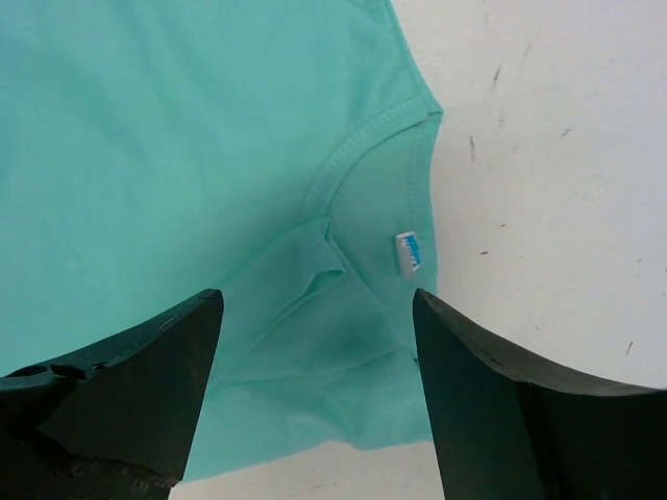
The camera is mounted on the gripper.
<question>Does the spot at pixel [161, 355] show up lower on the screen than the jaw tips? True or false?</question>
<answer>True.</answer>
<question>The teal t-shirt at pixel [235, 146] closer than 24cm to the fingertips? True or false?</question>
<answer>True.</answer>
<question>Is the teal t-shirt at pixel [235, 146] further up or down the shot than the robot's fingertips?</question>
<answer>Up.</answer>
